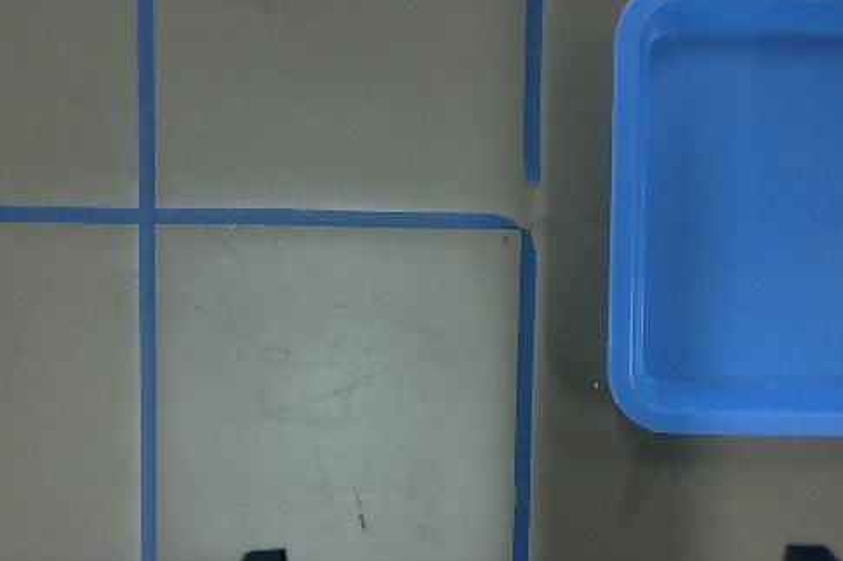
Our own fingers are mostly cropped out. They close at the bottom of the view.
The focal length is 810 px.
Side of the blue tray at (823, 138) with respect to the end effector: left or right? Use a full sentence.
The blue tray at (823, 138) lies to the gripper's right.
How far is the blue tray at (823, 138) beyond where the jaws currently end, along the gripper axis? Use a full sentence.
The fingertips would draw even with the blue tray at (823, 138) after a forward move of 34.7cm.
